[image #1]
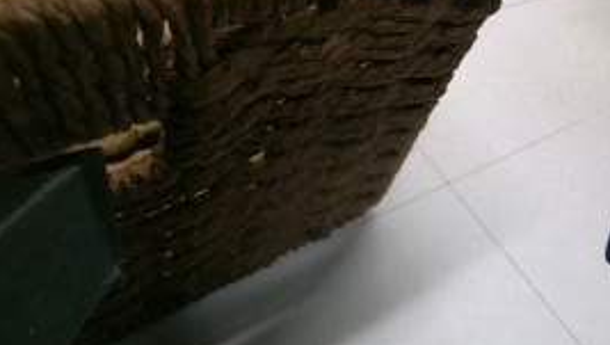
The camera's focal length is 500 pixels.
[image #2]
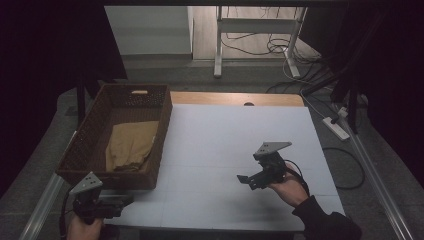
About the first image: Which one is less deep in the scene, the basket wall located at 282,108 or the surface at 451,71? The basket wall located at 282,108, by the look of it.
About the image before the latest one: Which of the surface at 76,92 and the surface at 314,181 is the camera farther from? The surface at 314,181 is the more distant one.
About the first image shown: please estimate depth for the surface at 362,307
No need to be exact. The camera is 18 cm from the surface at 362,307.
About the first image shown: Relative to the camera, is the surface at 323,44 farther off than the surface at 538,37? Nope.
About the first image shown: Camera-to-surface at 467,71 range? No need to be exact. The depth is 27 cm.
